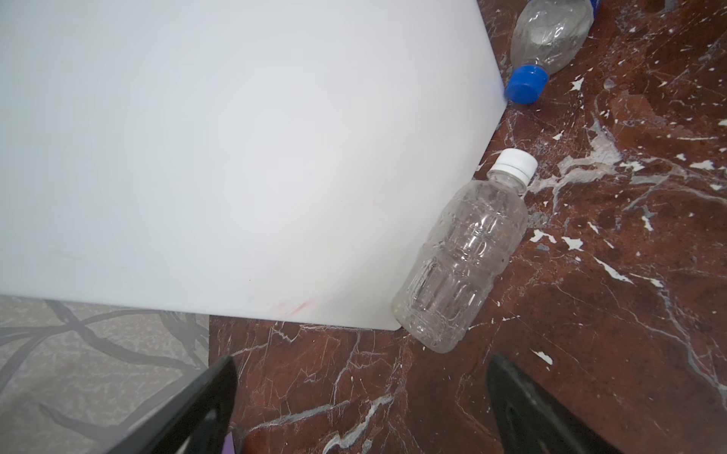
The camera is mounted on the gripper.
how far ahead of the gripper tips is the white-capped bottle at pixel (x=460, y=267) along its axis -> 3.7 inches
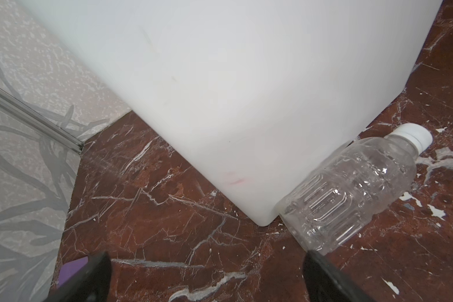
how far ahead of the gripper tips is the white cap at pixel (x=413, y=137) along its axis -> 4.5 inches
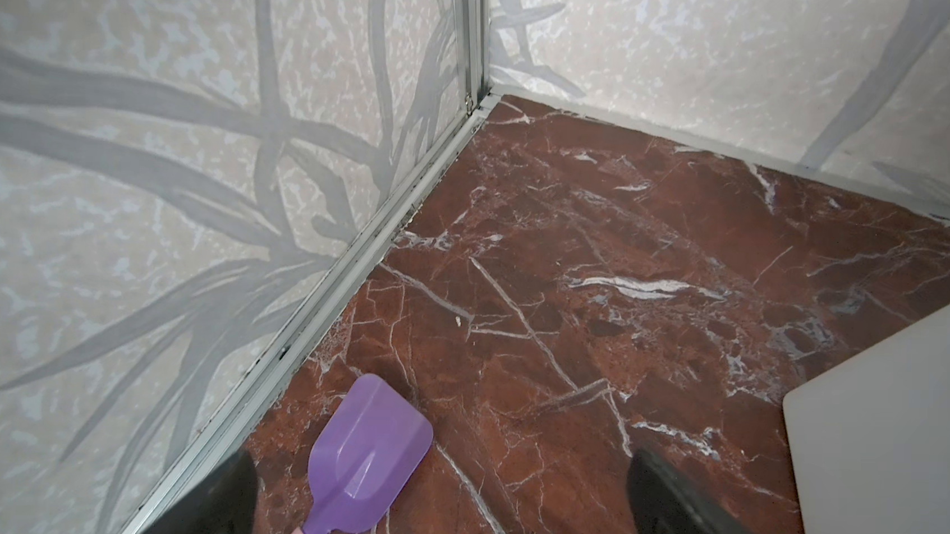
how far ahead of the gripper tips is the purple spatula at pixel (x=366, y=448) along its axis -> 4.7 inches
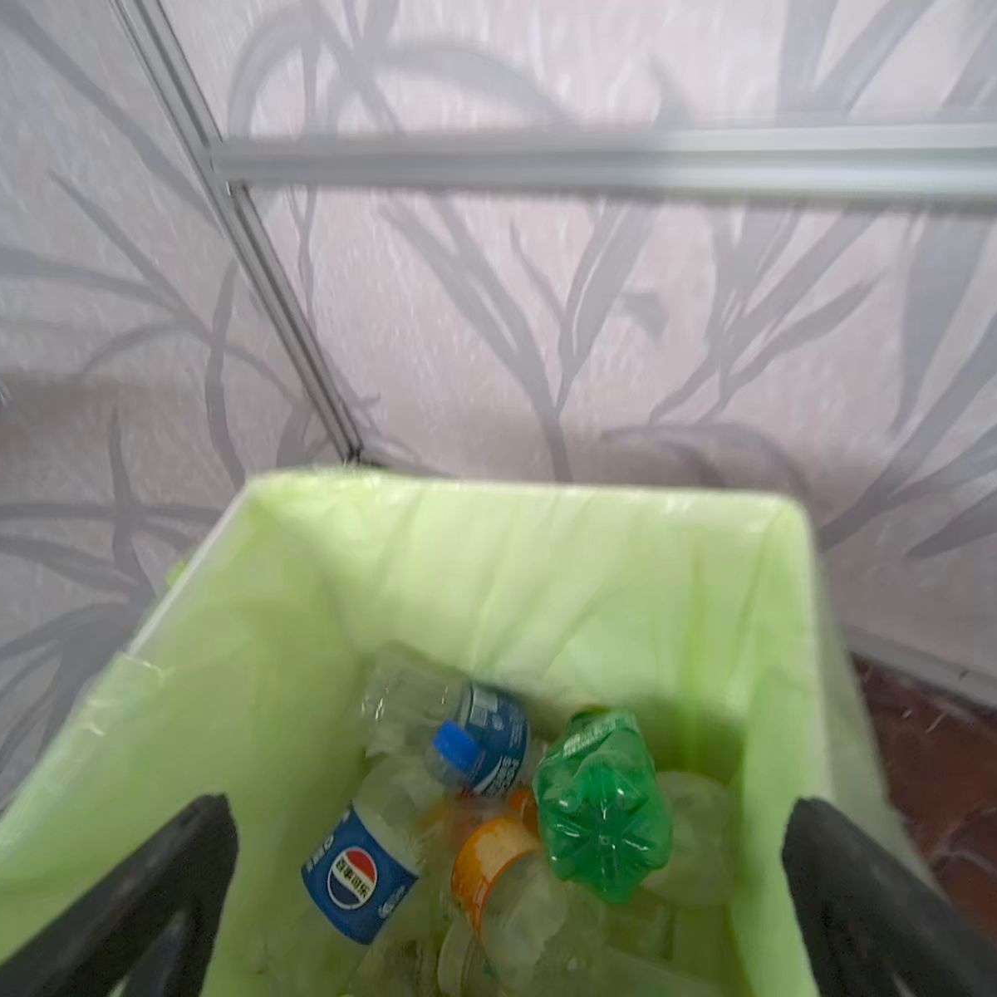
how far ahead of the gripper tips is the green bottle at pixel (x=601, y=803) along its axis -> 4.8 inches
